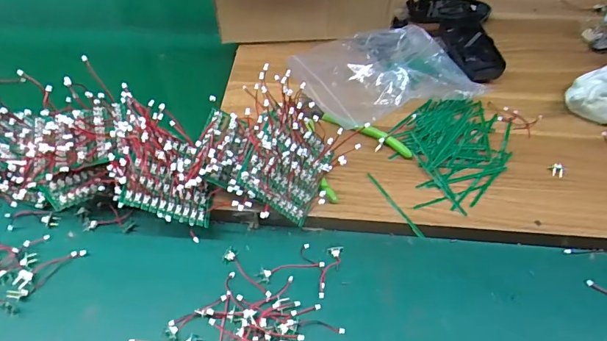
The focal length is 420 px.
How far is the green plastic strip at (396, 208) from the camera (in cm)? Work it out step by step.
Opposite edges: (368, 173), (422, 237)
Real span ~ 8.4 cm
Span in the image = sqrt((422 - 368)**2 + (237 - 173)**2) = 84 px
Depth = focal length * real span / span in the image = 420 * 8.4 / 84 = 42.0 cm
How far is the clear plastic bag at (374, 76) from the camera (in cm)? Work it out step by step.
Opposite edges: (288, 59), (484, 92)
Real span ~ 23.1 cm
Span in the image = sqrt((484 - 288)**2 + (92 - 59)**2) = 199 px
Depth = focal length * real span / span in the image = 420 * 23.1 / 199 = 48.8 cm
